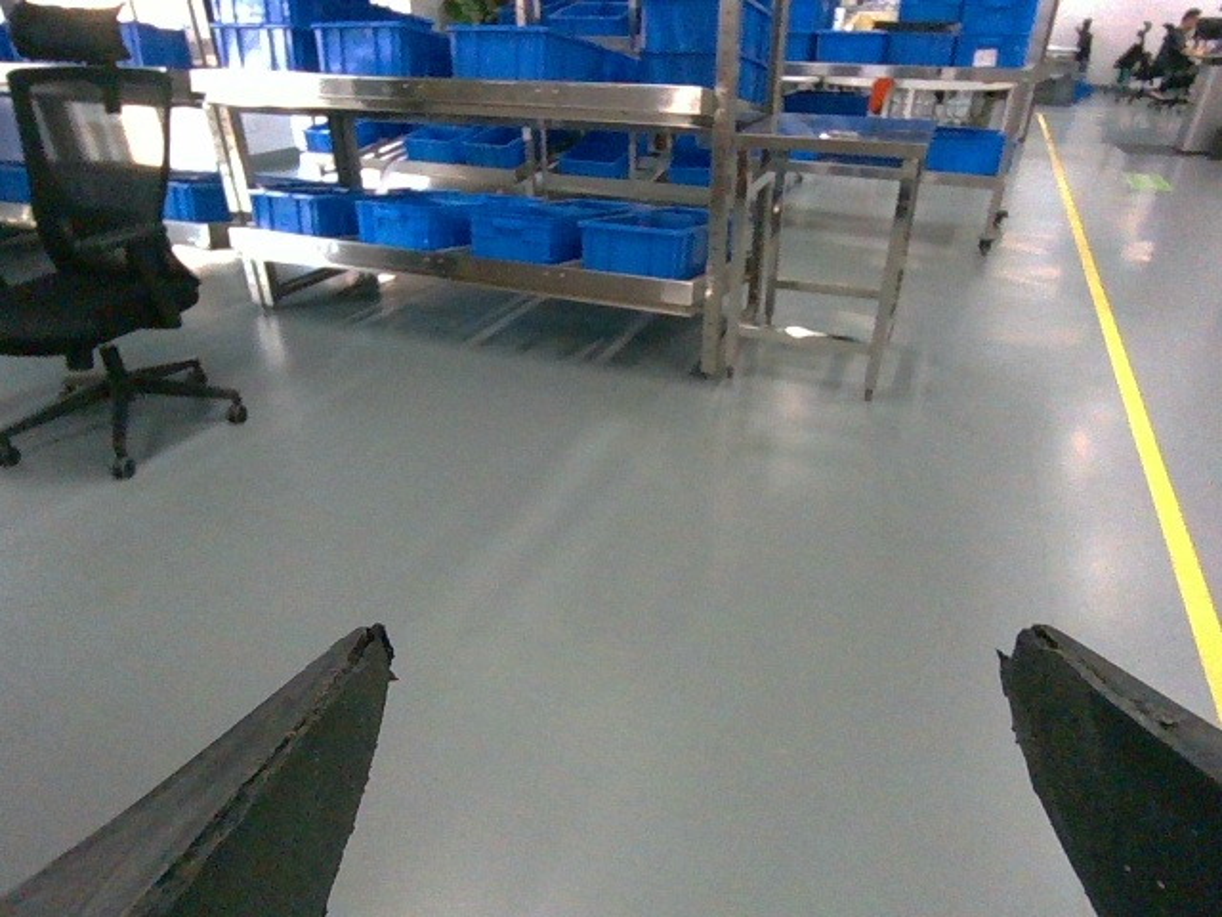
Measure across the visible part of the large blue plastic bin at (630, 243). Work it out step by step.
True size ≈ 39.6 cm
Opposite edges: (583, 243), (707, 243)
Apparent size = 707 - 583 = 124 px
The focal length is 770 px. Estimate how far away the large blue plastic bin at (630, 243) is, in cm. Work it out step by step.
Depth = focal length × true size / apparent size = 770 × 39.6 / 124 = 245.9 cm
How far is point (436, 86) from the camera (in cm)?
235.6
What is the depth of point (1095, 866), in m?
0.083
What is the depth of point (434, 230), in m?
2.647
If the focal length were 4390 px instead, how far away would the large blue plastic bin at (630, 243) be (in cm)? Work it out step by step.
Depth = focal length × true size / apparent size = 4390 × 39.6 / 124 = 1402.0 cm
